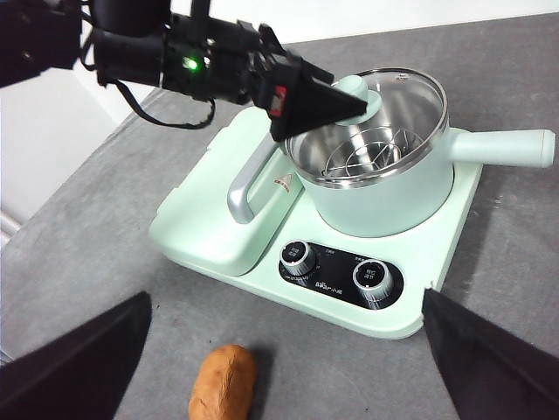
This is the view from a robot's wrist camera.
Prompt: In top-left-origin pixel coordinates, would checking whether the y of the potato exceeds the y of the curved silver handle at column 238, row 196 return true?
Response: yes

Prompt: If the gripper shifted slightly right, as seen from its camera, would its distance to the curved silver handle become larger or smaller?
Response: larger

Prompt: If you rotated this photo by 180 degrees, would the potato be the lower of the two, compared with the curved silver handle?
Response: no

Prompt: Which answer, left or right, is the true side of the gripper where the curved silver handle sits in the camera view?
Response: left

